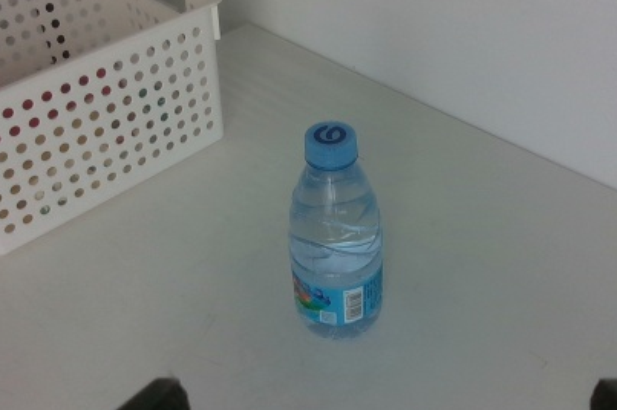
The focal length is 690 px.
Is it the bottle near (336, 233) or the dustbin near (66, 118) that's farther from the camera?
The dustbin
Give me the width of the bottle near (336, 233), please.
6.1 centimetres
